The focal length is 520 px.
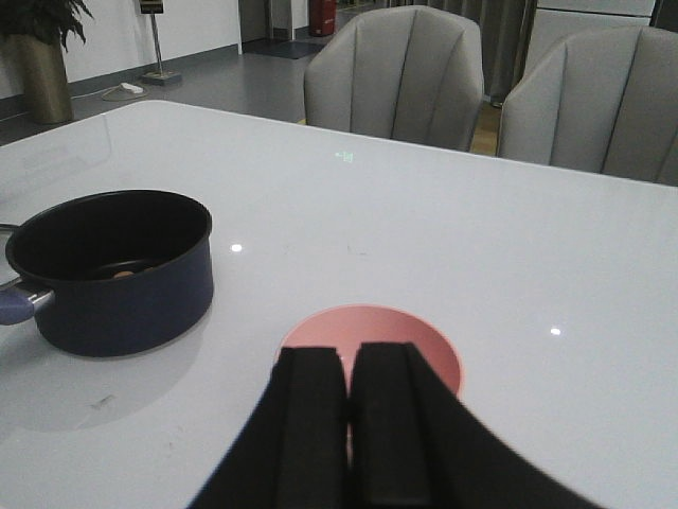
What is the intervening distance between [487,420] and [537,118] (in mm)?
958

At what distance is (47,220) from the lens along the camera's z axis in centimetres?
49.3

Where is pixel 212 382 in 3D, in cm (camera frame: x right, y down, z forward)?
(-10.2, 11.5, 43.2)

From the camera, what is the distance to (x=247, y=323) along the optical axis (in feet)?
1.630

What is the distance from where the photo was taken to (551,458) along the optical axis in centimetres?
37.5

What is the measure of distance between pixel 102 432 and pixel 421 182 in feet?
1.809

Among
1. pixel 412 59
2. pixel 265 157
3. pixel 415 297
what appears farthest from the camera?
pixel 412 59

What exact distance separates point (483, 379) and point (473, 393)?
0.83 inches

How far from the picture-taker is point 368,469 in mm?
77

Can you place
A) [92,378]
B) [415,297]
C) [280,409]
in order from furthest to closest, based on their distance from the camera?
[415,297] > [92,378] > [280,409]

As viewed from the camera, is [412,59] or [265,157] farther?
[412,59]

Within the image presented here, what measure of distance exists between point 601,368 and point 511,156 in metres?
0.834

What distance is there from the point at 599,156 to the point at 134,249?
1.070 metres

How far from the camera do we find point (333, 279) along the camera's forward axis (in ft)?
1.853

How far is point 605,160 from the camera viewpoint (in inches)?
47.85

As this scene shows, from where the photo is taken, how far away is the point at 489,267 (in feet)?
1.934

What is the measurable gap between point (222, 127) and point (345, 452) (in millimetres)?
977

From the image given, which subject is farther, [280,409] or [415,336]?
[415,336]

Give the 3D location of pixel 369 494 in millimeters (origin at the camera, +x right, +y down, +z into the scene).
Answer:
(5, 35, 73)

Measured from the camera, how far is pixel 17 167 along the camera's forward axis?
0.818 m

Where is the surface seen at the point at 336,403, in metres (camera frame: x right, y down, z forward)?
(0.000, 0.028, 0.090)

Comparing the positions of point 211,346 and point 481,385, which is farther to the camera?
point 211,346

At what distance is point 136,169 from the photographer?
0.817 meters
